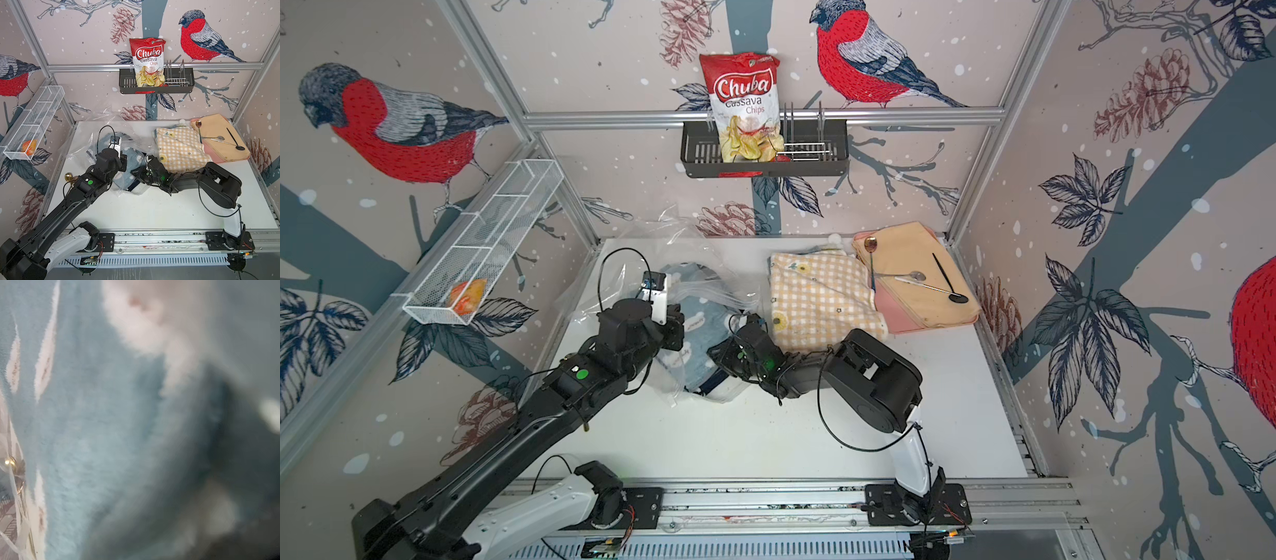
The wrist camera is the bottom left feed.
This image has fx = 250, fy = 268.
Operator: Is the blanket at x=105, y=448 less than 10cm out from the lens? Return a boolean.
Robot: true
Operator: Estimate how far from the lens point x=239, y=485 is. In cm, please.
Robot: approx. 6.9cm
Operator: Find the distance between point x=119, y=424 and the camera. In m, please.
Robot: approx. 0.079m
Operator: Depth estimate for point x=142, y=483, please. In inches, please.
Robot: approx. 3.0in
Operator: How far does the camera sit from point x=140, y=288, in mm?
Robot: approx. 59mm
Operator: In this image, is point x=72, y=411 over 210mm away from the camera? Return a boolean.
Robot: false
